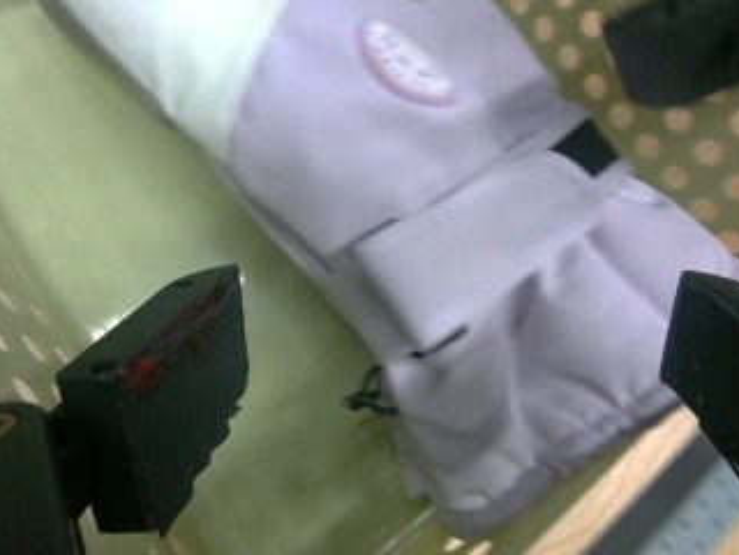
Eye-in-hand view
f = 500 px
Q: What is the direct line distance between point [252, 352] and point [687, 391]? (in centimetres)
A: Roughly 12.7 cm.
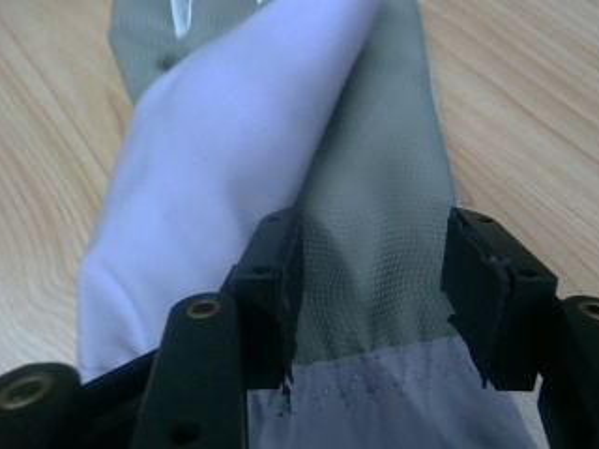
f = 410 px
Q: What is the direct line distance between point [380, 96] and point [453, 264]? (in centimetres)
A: Roughly 6.1 cm.
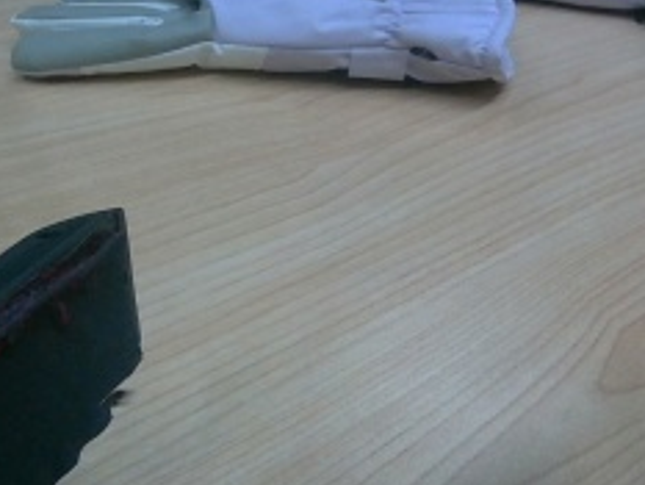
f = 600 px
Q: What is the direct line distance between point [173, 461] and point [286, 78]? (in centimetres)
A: Roughly 20.6 cm.
